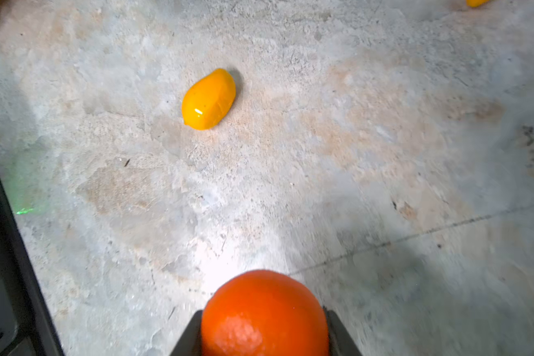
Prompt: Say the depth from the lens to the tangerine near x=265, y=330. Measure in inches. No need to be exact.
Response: 3 inches

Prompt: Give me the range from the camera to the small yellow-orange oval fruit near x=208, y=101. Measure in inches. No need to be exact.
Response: 6 inches

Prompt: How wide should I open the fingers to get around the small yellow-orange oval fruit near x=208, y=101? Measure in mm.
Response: 25 millimetres

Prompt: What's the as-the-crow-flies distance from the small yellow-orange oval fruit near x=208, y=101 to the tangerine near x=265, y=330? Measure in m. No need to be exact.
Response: 0.12 metres

